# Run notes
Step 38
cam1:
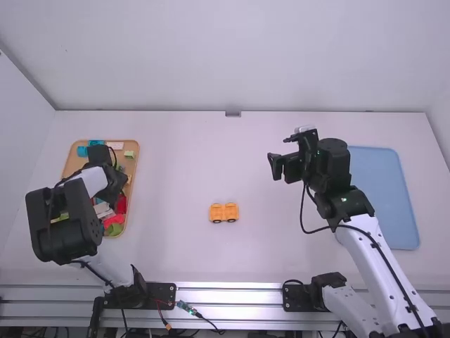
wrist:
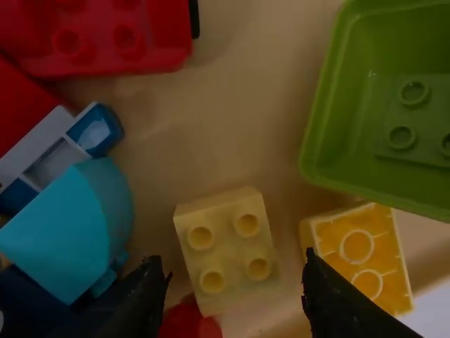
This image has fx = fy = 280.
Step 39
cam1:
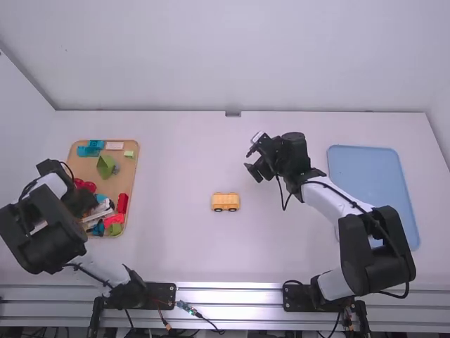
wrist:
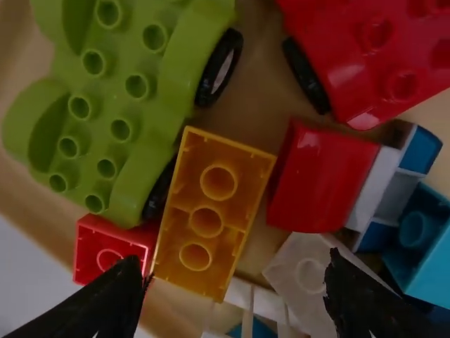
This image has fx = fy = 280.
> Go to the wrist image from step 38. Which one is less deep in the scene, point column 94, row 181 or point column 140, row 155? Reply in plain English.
Point column 94, row 181 is closer.
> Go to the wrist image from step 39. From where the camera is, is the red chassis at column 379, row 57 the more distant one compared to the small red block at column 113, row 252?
No.
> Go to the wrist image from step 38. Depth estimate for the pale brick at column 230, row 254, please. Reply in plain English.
9.9 centimeters or so.
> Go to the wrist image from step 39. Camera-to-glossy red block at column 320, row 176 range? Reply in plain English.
8.8 centimeters or so.
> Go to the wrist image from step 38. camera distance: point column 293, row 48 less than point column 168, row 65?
No.
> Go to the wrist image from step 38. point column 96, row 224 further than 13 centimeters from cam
No.
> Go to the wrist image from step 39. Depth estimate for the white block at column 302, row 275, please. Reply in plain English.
Around 10.7 centimeters.
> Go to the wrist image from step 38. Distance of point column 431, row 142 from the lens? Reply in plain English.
It's about 9.7 centimeters away.
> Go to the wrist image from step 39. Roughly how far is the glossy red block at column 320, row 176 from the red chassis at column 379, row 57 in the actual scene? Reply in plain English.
Best guess: 3.8 centimeters.
